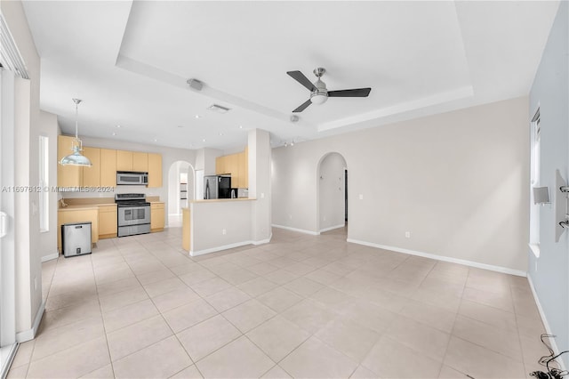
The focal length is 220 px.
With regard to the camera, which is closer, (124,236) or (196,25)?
(196,25)

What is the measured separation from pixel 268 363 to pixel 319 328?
0.63 m

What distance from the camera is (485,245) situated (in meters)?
3.71

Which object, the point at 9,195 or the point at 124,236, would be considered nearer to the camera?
the point at 9,195

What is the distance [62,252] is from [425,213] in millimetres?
7246

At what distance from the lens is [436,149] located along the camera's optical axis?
4.20 meters

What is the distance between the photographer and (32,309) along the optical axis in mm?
2027

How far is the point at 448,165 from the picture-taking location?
4062 mm

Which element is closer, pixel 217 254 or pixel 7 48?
pixel 7 48

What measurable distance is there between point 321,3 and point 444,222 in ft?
13.4

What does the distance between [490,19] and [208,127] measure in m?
4.80

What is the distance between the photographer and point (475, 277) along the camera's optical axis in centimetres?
340

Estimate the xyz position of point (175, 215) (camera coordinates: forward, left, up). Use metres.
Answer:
(10.17, 4.94, -1.19)

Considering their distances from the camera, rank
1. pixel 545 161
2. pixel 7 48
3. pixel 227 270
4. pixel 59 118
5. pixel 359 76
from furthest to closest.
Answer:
pixel 59 118 → pixel 227 270 → pixel 359 76 → pixel 545 161 → pixel 7 48

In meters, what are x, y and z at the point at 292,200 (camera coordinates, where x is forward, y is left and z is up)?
(7.04, -0.24, -0.35)

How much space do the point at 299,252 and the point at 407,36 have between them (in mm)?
3858

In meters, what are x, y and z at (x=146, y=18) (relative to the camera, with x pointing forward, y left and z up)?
(2.02, 1.24, 1.54)

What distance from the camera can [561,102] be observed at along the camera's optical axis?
5.75 ft

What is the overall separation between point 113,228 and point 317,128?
5.88 m

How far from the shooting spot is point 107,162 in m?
6.05

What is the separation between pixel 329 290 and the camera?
116 inches

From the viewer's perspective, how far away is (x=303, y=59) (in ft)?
8.68

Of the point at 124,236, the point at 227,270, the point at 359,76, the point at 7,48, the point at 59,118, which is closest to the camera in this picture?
the point at 7,48
